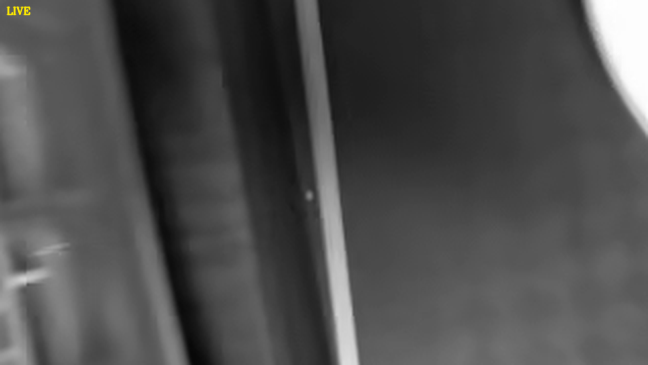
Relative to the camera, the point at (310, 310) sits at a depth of 20.0 centimeters.
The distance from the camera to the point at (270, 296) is 20.0 centimeters.
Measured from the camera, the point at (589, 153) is 19.8 centimeters away.
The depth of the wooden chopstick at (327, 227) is 20.1 centimeters.
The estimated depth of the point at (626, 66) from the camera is 19.0 centimeters.
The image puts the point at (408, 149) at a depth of 20.3 centimeters.
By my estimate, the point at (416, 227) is 20.0 centimeters from the camera.
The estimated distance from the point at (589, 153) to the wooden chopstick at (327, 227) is 8.4 centimeters.
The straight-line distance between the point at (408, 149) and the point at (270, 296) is 6.1 centimeters.
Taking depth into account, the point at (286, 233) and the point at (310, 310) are 2.4 centimeters apart.
